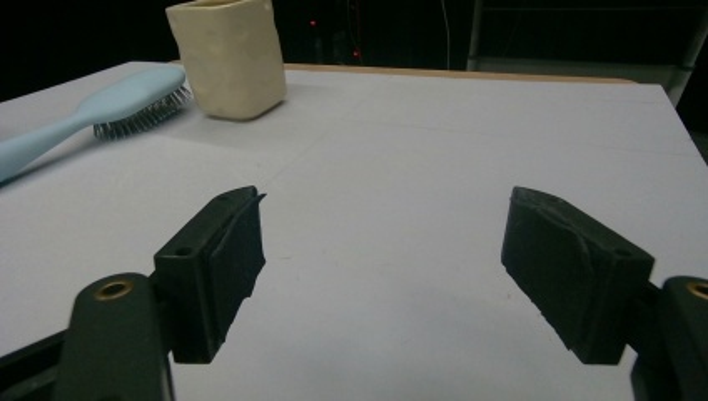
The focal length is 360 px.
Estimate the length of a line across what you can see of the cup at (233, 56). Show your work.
Actual span ≈ 9.5 cm
Endpoints: (183, 67), (278, 48)
Span in pixels = √((278 - 183)² + (67 - 48)²) = 97 px
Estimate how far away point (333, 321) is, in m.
0.166
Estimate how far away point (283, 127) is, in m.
0.355
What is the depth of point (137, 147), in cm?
34.4
